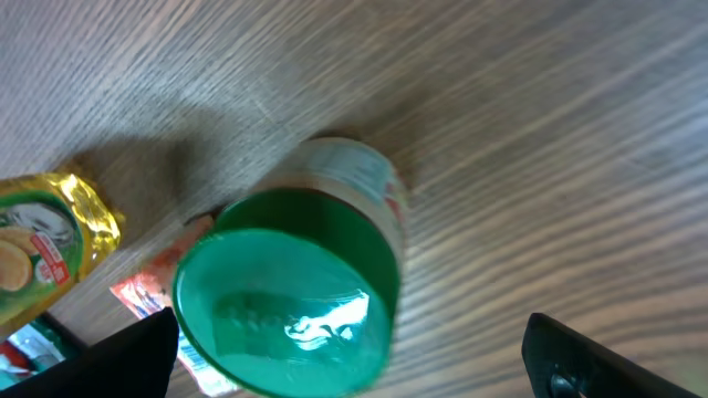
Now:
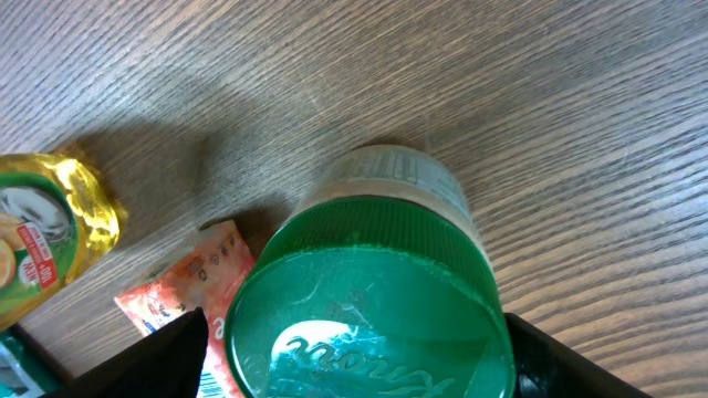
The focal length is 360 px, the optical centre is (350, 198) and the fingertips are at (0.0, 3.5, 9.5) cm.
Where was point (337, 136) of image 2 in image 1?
[285, 134]
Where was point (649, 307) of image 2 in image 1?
[589, 264]
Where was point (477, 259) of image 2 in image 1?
[364, 232]
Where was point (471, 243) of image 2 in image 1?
[364, 220]
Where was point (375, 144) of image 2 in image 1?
[318, 137]
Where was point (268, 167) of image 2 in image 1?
[231, 166]
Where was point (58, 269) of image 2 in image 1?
[68, 268]
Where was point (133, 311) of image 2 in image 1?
[125, 297]
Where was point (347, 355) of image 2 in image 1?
[266, 314]
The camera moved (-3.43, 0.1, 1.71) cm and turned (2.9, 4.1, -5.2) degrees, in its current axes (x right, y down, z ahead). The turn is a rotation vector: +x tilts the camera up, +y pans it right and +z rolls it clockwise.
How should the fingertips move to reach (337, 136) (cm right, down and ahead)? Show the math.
Same point in image 1: (285, 134)
Lens distortion: small
With the camera's turn undone = (285, 134) rotated by (-2.9, -4.1, 5.2) degrees = (264, 145)
Disparity in x = 264 − 337 = -73 px
Pixels from centre = 264 − 350 = -86 px
Depth = (focal length × move right − pixels from centre × move ahead) / disparity = (360 × (-3.43) − (-86) × 1.71) / (-73) = (-1234.8 − (-147.06)) / (-73) = -1087.74 / (-73) = 14.9 cm
Right of the camera = (x − centre x) × depth / focal length = (337 − 350) × 14.9 / 360 = -0.5 cm
Down from the camera = (y − centre y) × depth / focal length = (136 − 198) × 14.9 / 360 = -2.6 cm
From the fingertips = (right, down, depth) − fingertips = (-0.5, -2.6, 14.9) − (0.0, 3.5, 9.5) = (-0.5, -6.1, 5.4) cm
Between the fingers? no
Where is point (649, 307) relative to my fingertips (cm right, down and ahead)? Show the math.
Same point in image 1: (589, 264)
Lens distortion: small
With the camera's turn undone = (589, 264) rotated by (-2.9, -4.1, 5.2) degrees = (549, 299)
Disparity in x = 549 − 649 = -100 px
Pixels from centre = 549 − 350 = 199 px
Depth = (focal length × move right − pixels from centre × move ahead) / disparity = (360 × (-3.43) − 199 × 1.71) / (-100) = (-1234.8 − 340.29) / (-100) = -1575.09 / (-100) = 15.8 cm
Right of the camera ≈ 13.3 cm
Down from the camera ≈ 4.9 cm
From the fingertips = (right, down, depth) − fingertips = (13.3, 4.9, 15.8) − (0.0, 3.5, 9.5) = (13.3, 1.4, 6.3) cm
Between the fingers? no
